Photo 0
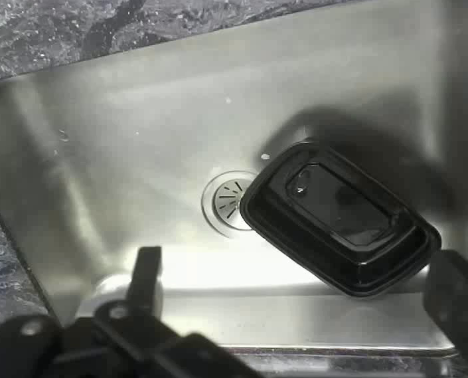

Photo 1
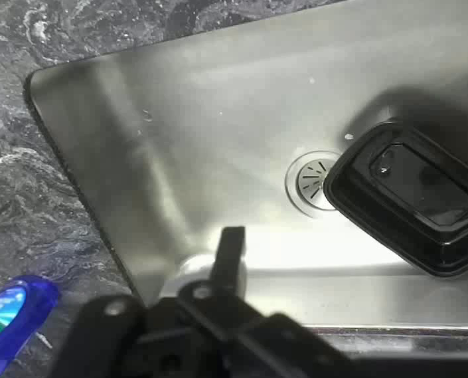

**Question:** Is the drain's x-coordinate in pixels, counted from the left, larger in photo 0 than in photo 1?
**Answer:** no

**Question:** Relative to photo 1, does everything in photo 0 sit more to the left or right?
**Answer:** left

